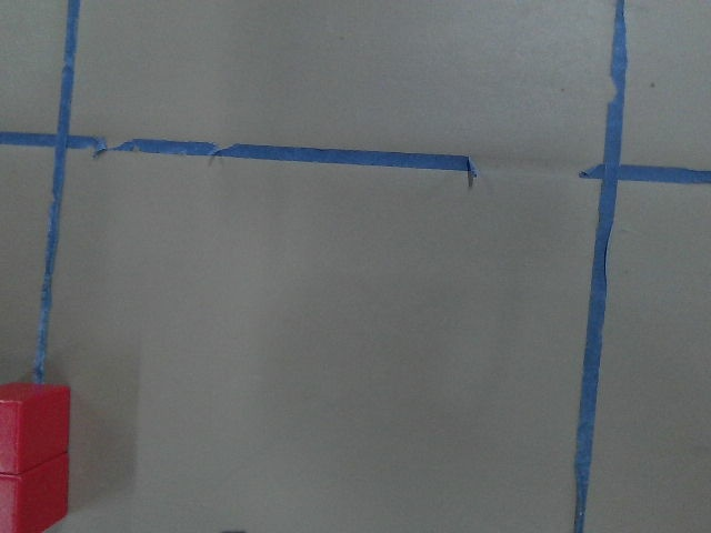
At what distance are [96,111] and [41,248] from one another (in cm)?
11.3

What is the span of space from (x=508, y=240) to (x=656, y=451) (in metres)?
0.162

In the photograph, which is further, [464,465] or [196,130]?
[196,130]

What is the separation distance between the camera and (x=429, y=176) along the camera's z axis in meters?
0.350

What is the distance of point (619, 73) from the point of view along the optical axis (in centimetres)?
33.3

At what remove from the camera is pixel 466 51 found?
1.143 ft

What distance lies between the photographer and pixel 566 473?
333 mm

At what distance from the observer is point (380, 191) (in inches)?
13.98

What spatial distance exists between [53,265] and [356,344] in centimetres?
24.0

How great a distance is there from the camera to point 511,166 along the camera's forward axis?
1.122 feet

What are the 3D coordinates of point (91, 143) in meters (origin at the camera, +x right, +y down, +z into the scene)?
(-0.201, -0.092, 0.389)

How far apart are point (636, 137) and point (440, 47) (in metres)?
0.141

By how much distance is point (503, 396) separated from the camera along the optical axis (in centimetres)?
34.0

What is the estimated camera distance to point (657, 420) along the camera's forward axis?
0.325 metres

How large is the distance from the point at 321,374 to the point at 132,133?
227 millimetres

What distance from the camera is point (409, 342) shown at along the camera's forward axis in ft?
1.148

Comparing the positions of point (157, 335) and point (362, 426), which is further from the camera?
point (157, 335)

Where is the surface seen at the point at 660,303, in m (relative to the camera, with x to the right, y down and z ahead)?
(0.193, 0.025, 0.326)

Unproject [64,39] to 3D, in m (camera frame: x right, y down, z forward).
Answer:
(-0.225, -0.174, 0.395)

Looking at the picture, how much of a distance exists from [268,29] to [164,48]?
0.263 ft

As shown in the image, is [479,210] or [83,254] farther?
[83,254]
